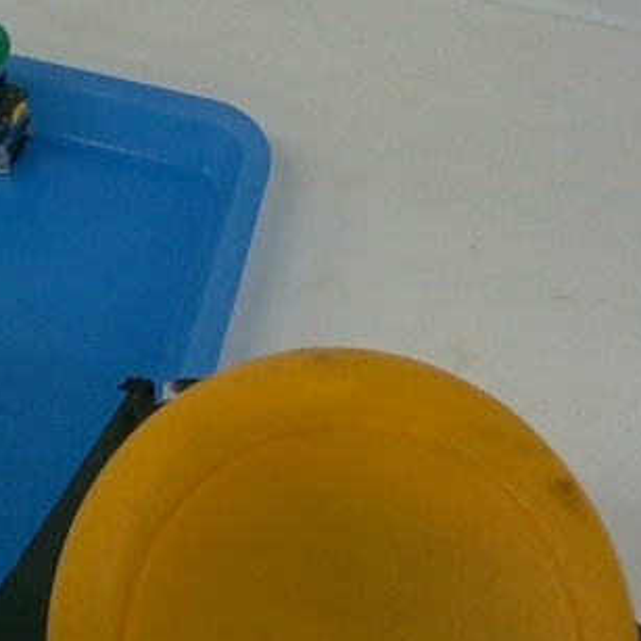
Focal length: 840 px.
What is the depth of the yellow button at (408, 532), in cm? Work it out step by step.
True size ≈ 4.4 cm
Edges: (69, 532), (608, 532)
Size in pixels = 608 − 69 = 539 px
Depth = focal length × true size ÷ size in pixels = 840 × 4.4 ÷ 539 = 6.9 cm
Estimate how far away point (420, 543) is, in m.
0.065
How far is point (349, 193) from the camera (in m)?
0.428
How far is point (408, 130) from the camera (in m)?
0.454
